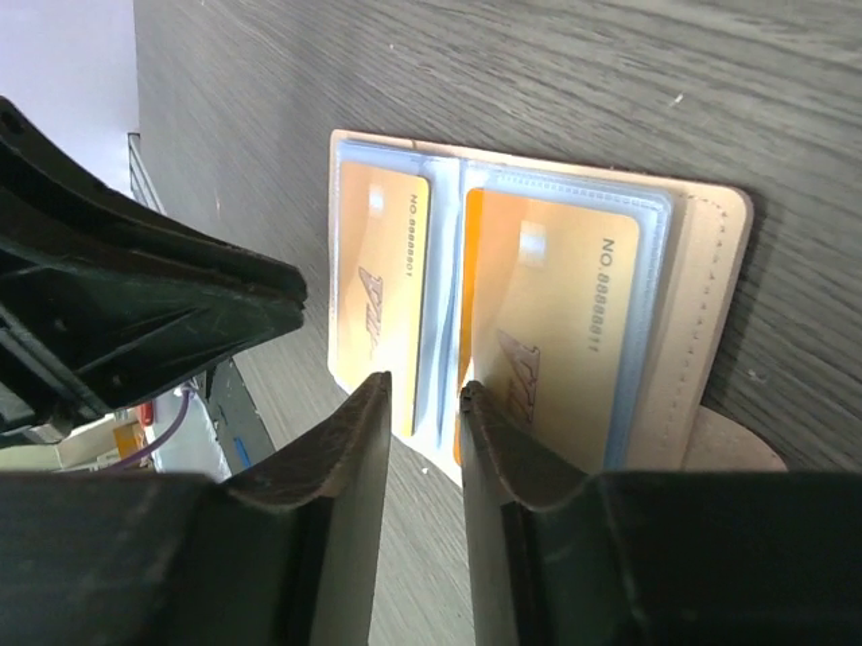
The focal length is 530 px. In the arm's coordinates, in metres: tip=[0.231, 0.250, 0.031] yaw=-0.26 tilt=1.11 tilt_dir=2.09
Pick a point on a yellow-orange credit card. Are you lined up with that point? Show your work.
Yellow-orange credit card: at (548, 265)
Where the gripper would land if lowered vertically: (455, 379)
Offset right in the picture: about 0.036 m
Offset up in the picture: about 0.036 m
Picture right, in the arm's axes = (cos(yaw), sin(yaw)) = (cos(-0.26), sin(-0.26)) = (0.966, -0.257)
Picture up, in the arm's axes = (-sin(yaw), cos(yaw)) = (0.257, 0.966)
Move = offset right * picture right + offset up * picture up = 0.036 * (0.966, -0.257) + 0.036 * (0.257, 0.966) = (0.044, 0.026) m
New position = tip + move = (0.231, 0.250) + (0.044, 0.026) = (0.275, 0.276) m
Length of the move = sqrt(0.044^2 + 0.026^2) = 0.051 m
Lined up (within 0.02 m)? 0.051 >= 0.02, so no
